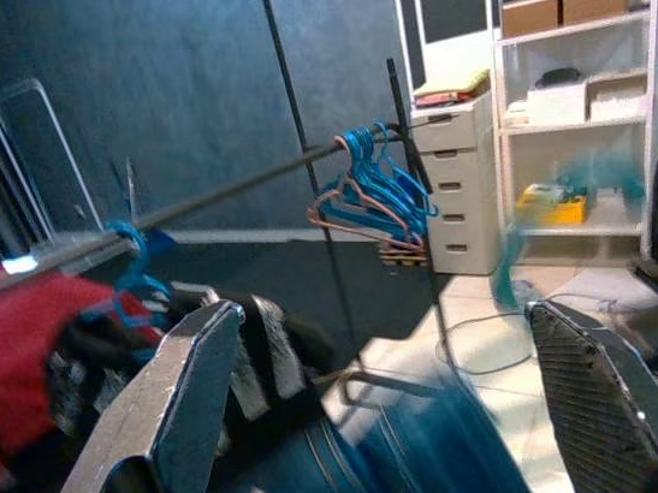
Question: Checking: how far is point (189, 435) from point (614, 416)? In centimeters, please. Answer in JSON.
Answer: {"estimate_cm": 6.8}

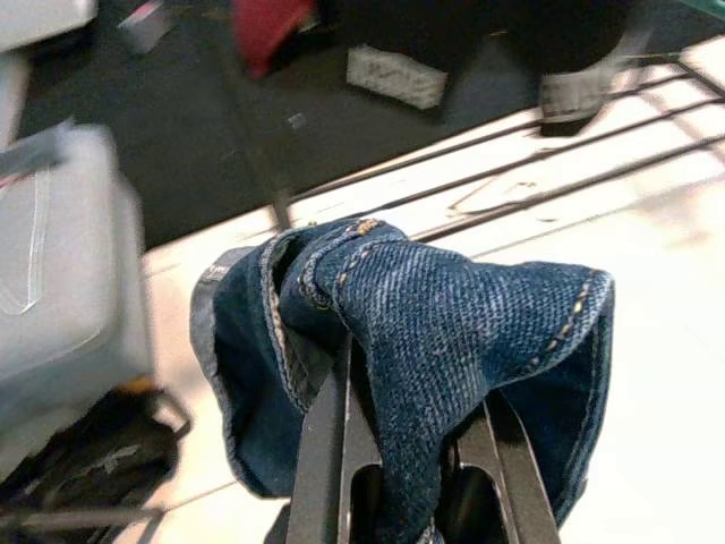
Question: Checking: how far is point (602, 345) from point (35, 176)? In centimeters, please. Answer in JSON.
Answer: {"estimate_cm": 91.9}

